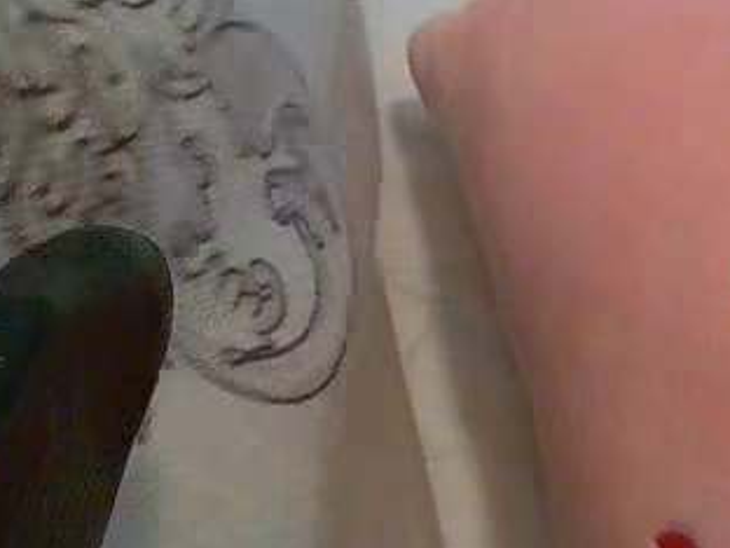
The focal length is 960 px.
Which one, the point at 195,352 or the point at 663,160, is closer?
the point at 195,352

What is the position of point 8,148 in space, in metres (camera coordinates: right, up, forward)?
(-0.042, 0.015, 0.112)

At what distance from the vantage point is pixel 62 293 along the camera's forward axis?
0.270 ft

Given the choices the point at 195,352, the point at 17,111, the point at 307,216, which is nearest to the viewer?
the point at 17,111

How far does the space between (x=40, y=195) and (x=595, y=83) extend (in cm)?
17.9

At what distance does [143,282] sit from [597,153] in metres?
0.173

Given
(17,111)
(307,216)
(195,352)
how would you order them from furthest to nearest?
(307,216), (195,352), (17,111)

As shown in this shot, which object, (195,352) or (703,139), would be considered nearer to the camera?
(195,352)

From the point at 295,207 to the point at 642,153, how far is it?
89 mm

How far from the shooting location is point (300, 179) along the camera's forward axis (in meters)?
0.213

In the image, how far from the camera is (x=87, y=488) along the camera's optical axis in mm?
85

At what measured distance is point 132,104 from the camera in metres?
0.143

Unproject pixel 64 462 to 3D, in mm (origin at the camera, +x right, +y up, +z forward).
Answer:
(-24, -15, 79)

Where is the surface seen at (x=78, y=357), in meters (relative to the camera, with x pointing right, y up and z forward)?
(-0.024, -0.007, 0.081)

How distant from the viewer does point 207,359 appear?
0.162 meters

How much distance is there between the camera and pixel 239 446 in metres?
0.167

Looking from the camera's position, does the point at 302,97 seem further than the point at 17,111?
Yes

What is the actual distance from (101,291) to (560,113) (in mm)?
200

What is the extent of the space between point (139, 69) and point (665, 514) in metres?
0.131

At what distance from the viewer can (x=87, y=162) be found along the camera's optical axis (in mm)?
129

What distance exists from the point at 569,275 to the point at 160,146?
4.81 inches

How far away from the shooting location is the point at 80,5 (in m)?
0.130

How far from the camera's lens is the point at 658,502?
0.194m
